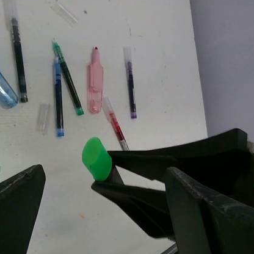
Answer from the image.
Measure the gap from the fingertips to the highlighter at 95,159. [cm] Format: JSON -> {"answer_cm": 4.2}
